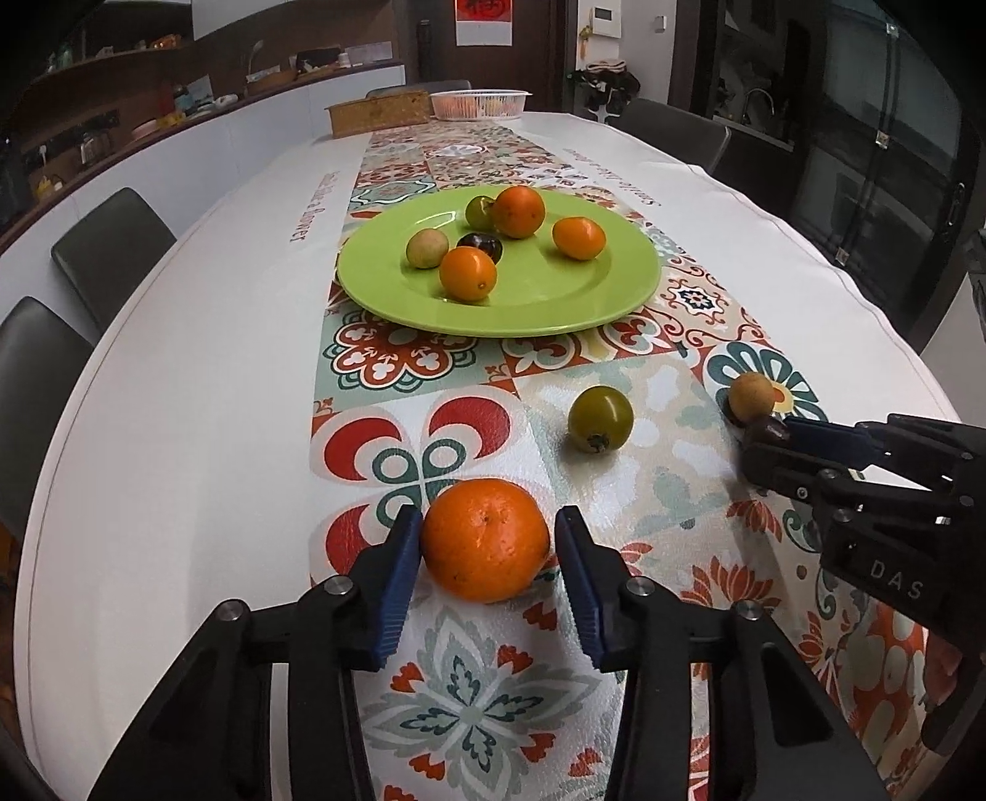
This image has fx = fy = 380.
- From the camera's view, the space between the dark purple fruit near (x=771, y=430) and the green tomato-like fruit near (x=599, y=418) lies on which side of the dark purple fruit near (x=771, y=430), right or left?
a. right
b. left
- b
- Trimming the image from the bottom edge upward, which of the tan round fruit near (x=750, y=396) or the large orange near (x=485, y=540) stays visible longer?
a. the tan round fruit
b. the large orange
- a
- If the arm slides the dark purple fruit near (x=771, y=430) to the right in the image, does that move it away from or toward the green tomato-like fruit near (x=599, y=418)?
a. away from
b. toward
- a
